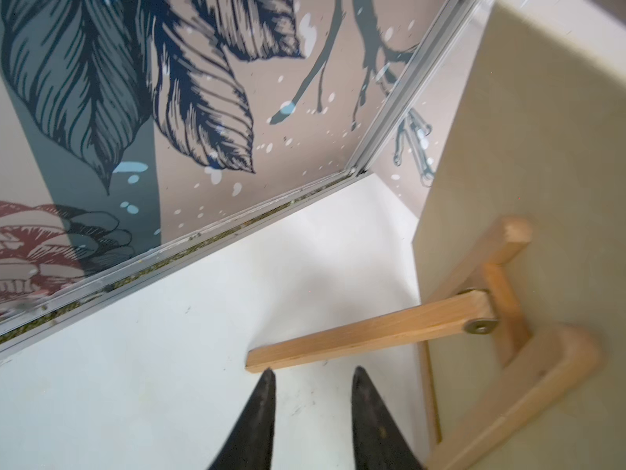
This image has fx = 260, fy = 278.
Input: Is the spot at pixel column 108, row 73 more in the foreground than the spot at pixel column 373, row 196?
Output: Yes
Input: how far away is the spot at pixel column 320, row 33 from the camera in this shot
(in m) Digits only.
Output: 0.290
Input: Tell me the distance between the spot at pixel column 196, row 316 and the spot at pixel column 320, row 33. (in m) Digits only.
Output: 0.322
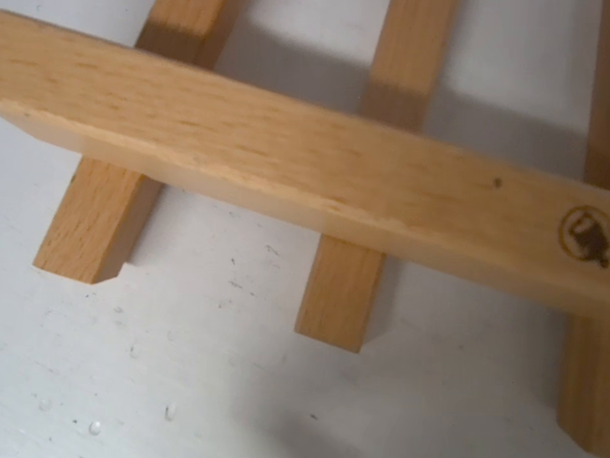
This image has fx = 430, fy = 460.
Input: Is the spot at pixel column 90, row 335 more in the foreground than the spot at pixel column 62, row 71?
Output: No
Input: how far away is the spot at pixel column 54, row 329 from the camera in this shot
(in m) Digits only.
Output: 0.130
Input: Tell me the distance between the spot at pixel column 90, row 335 and the spot at pixel column 488, row 158. (in m) Digits only.
Output: 0.121
